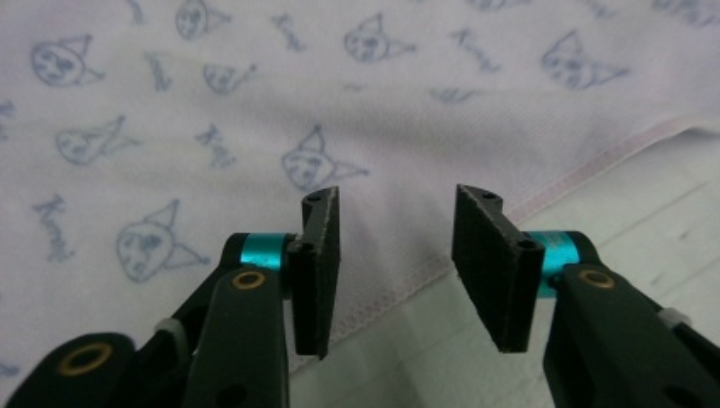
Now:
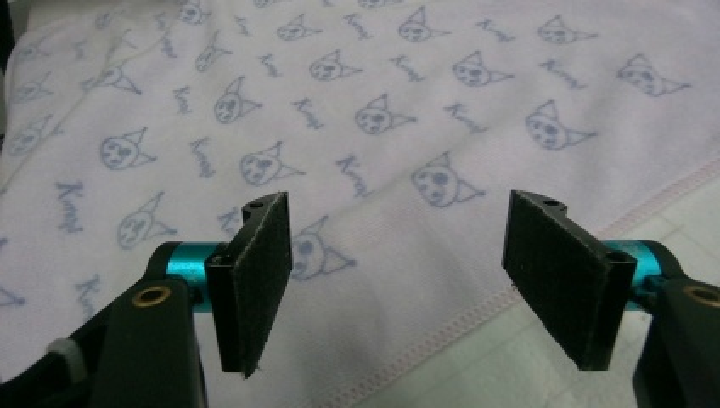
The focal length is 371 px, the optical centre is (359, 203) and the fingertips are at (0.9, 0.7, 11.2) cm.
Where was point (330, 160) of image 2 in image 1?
[313, 91]
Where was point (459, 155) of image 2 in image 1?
[465, 92]
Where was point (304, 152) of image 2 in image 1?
[283, 79]
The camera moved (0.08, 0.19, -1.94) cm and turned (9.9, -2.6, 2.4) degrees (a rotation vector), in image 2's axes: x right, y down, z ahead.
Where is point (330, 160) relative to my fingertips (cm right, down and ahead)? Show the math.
Match in image 1: (313, 91)
Lens distortion: small
Corrected for the turn = (313, 91) rotated by (-9.9, 2.6, -2.4) degrees = (328, 160)
Parallax in x = 328 - 330 = -2 px, too small to triangulate
Depth by eye ≈ 16.7 cm
Right of the camera = (x - centre x) * depth / focal length = (330 - 359) * 16.7 / 371 = -1.3 cm
Down from the camera = (y - centre y) * depth / focal length = (160 - 203) * 16.7 / 371 = -1.9 cm
From the fingertips = (right, down, depth) - fingertips = (-1.3, -1.9, 16.7) - (0.9, 0.7, 11.2) = (-2.2, -2.6, 5.5) cm
Between the fingers? no
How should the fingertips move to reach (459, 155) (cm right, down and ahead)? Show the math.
Match in image 1: (465, 92)
Lens distortion: small
Corrected for the turn = (465, 92) rotated by (-9.9, 2.6, -2.4) degrees = (476, 153)
Parallax in x = 476 - 459 = 17 px
Pixels from centre = 476 - 359 = 117 px
Depth = (focal length * move right - pixels from centre * move ahead) / parallax = (371 * 0.08 - 117 * (-1.94)) / 17 = (29.68 - (-226.98)) / 17 = 256.66 / 17 = 15.1 cm
Right of the camera = (x - centre x) * depth / focal length = (459 - 359) * 15.1 / 371 = 4.1 cm
Down from the camera = (y - centre y) * depth / focal length = (155 - 203) * 15.1 / 371 = -2.0 cm
From the fingertips = (right, down, depth) - fingertips = (4.1, -2.0, 15.1) - (0.9, 0.7, 11.2) = (3.2, -2.7, 3.9) cm
Between the fingers? no
